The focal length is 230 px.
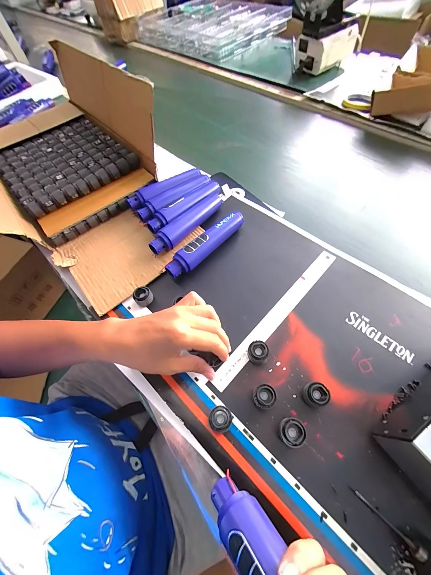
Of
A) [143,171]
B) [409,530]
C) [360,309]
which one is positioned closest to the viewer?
[409,530]

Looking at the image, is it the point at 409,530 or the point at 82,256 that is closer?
the point at 409,530

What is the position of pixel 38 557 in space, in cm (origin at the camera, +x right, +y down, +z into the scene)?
(-15.0, 22.9, 19.5)

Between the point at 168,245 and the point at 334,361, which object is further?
the point at 168,245

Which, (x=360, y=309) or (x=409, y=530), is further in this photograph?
(x=360, y=309)

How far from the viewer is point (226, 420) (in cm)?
27.9

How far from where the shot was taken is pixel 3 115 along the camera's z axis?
2.312 ft

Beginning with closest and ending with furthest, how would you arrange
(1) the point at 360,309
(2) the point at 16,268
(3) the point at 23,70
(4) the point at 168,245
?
(1) the point at 360,309 → (4) the point at 168,245 → (3) the point at 23,70 → (2) the point at 16,268

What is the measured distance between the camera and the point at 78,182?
467 millimetres

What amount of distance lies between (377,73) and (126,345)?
1.116m

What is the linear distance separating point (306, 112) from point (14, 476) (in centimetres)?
95.1

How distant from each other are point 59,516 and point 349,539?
0.294m

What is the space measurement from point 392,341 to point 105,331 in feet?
1.264

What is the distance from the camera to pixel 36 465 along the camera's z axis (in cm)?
24.4

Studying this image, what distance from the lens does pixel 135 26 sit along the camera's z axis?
1135mm

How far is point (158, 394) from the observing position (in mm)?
312

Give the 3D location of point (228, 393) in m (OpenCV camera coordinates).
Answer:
(0.017, 0.143, 0.310)

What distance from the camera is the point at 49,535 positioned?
0.700ft

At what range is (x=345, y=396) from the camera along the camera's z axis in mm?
297

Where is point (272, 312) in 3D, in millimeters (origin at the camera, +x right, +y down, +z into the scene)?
(90, 39, 359)

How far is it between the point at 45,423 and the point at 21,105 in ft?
3.194

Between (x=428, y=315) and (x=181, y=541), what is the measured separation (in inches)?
20.18

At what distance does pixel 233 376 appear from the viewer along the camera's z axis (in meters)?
0.321
